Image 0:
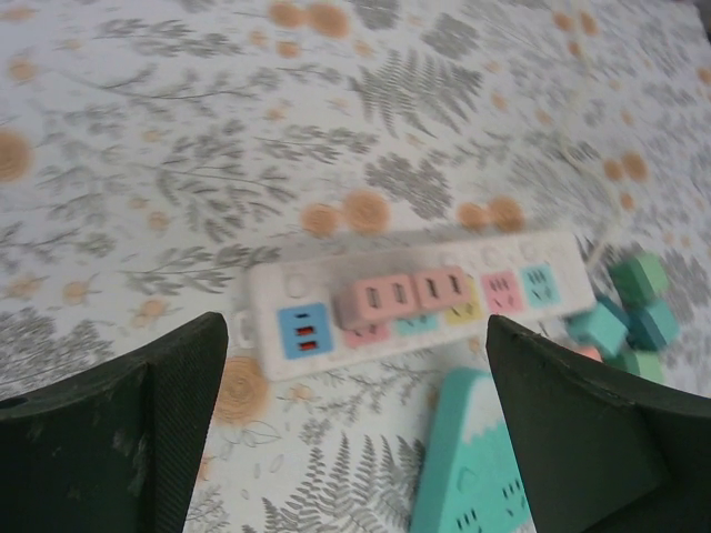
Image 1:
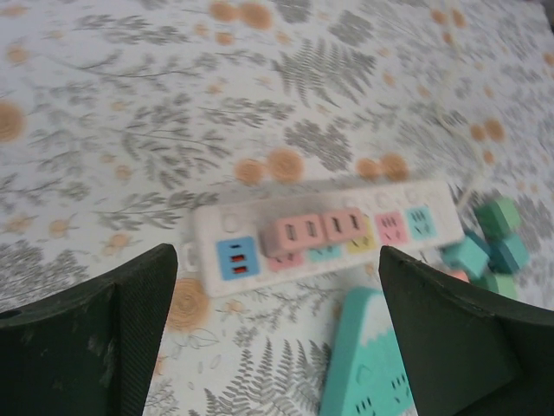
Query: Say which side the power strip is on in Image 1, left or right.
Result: right
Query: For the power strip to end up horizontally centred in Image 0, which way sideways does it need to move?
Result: left
